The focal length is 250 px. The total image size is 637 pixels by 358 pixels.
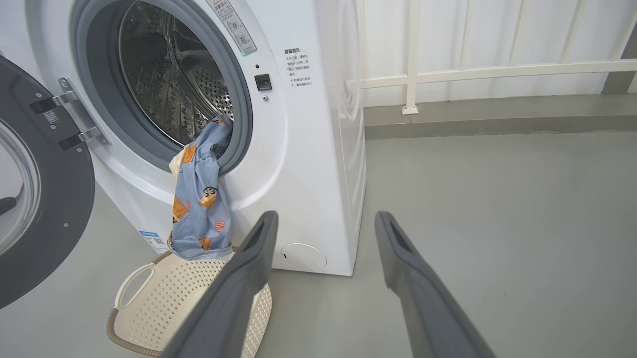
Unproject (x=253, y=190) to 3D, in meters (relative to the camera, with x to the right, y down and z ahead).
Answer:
(-0.128, 0.026, 0.486)

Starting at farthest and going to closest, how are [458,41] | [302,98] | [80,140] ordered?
1. [458,41]
2. [80,140]
3. [302,98]

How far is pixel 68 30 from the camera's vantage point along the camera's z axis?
1.219 ft

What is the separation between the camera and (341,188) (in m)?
0.425

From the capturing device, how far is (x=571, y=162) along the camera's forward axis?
2.473ft

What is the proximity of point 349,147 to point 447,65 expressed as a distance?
31.56 inches

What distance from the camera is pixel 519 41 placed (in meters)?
0.886

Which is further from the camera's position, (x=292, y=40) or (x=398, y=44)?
(x=398, y=44)

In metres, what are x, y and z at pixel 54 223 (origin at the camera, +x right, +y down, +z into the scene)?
(-0.494, 0.086, 0.434)

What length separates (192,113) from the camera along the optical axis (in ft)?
2.511

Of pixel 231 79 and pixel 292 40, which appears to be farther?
pixel 231 79

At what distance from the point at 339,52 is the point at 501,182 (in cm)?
68.0

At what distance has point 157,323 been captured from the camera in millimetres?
543

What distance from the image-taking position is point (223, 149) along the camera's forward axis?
19.30 inches

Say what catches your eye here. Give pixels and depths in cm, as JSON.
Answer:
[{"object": "white railing", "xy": [473, 72], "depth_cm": 97.0}, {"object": "basket", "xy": [149, 298], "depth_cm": 53.6}, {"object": "door", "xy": [44, 209], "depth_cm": 41.8}]

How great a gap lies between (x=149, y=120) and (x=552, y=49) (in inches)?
53.68

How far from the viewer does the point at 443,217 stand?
680 mm

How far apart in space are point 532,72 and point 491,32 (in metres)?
0.227
